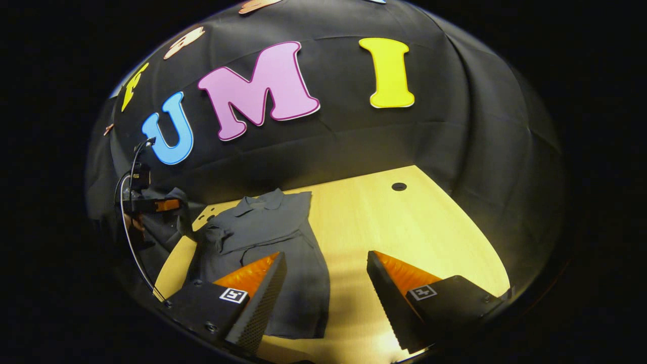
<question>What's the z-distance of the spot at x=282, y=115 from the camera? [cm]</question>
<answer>43.8 cm.</answer>
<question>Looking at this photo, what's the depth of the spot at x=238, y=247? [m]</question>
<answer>0.414 m.</answer>
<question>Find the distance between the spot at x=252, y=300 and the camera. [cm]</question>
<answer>6.5 cm.</answer>
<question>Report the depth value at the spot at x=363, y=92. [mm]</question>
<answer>398 mm.</answer>
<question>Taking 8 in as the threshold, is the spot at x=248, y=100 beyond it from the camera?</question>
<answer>Yep.</answer>
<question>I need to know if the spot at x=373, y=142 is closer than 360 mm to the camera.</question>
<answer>Nope.</answer>
